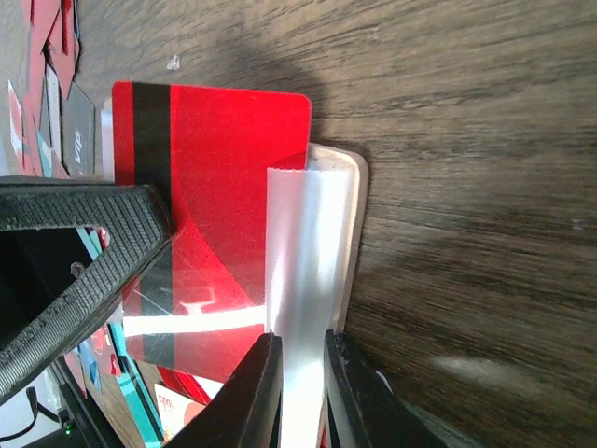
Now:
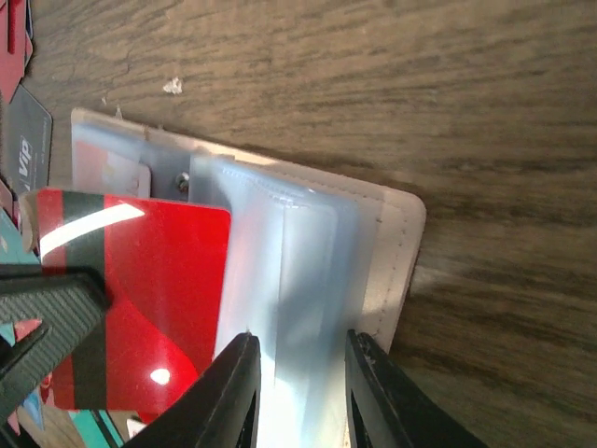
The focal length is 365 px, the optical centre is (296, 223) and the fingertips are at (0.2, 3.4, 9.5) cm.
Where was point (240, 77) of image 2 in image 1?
[220, 45]
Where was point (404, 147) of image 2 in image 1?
[353, 92]
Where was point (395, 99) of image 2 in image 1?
[343, 43]
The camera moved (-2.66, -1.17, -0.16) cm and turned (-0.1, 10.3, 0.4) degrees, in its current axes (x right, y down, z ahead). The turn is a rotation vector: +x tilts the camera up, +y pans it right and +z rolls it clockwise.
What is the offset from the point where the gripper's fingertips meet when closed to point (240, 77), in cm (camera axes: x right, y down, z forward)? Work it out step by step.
Match in image 1: (220, 45)
Lens distortion: small
Without the rotation = (220, 45) rotated by (0.1, -10.3, -0.4) degrees = (147, 35)
Disparity in x = 147 - 240 = -93 px
Pixels from centre = 147 - 296 = -149 px
Depth = (focal length · move right - pixels from centre · move ahead) / disparity = (365 · (-2.66) - (-149) · (-0.16)) / (-93) = (-970.9 - 23.84) / (-93) = -994.74 / (-93) = 10.7 cm
Right of the camera = (x - centre x) · depth / focal length = (240 - 296) · 10.7 / 365 = -1.6 cm
Down from the camera = (y - centre y) · depth / focal length = (77 - 223) · 10.7 / 365 = -4.3 cm
Offset = (right, down, depth) - fingertips = (-1.6, -4.3, 10.7) - (0.2, 3.4, 9.5) = (-1.8, -7.7, 1.2) cm
Between the fingers? no
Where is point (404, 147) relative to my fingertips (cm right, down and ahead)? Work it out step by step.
Match in image 1: (353, 92)
Lens distortion: small
Without the rotation = (353, 92) rotated by (0.1, -10.3, -0.4) degrees = (286, 93)
Disparity in x = 286 - 404 = -118 px
Pixels from centre = 286 - 296 = -10 px
Depth = (focal length · move right - pixels from centre · move ahead) / disparity = (365 · (-2.66) - (-10) · (-0.16)) / (-118) = (-970.9 - 1.6) / (-118) = -972.5 / (-118) = 8.2 cm
Right of the camera = (x - centre x) · depth / focal length = (404 - 296) · 8.2 / 365 = 2.4 cm
Down from the camera = (y - centre y) · depth / focal length = (147 - 223) · 8.2 / 365 = -1.7 cm
Offset = (right, down, depth) - fingertips = (2.4, -1.7, 8.2) - (0.2, 3.4, 9.5) = (2.2, -5.1, -1.3) cm
Between the fingers? no
